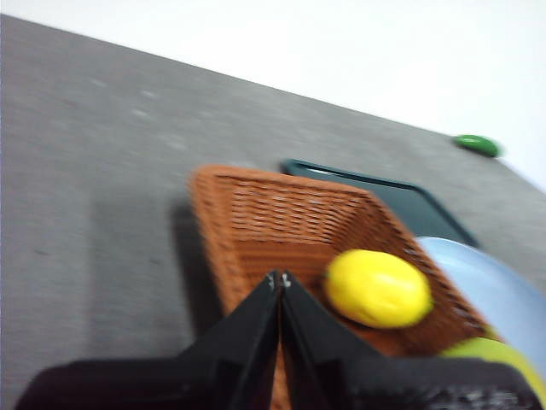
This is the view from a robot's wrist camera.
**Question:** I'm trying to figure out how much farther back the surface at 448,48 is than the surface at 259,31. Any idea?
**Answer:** 15.0cm

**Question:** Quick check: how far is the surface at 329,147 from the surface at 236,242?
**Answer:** 36.3cm

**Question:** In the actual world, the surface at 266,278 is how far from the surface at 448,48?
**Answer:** 93.9cm

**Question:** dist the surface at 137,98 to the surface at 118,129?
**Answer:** 10.4cm

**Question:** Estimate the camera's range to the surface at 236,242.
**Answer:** 33.1cm

